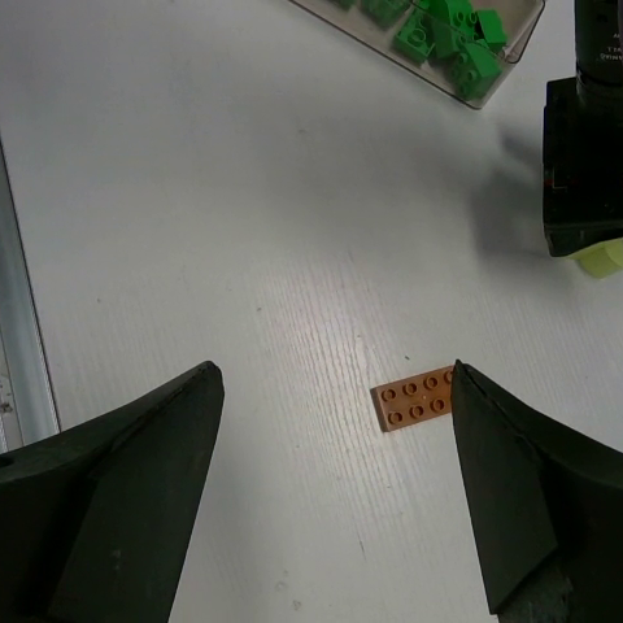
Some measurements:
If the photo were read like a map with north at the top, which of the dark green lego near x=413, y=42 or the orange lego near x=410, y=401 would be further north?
the dark green lego
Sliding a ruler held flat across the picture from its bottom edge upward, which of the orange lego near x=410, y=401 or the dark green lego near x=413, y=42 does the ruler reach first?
the orange lego
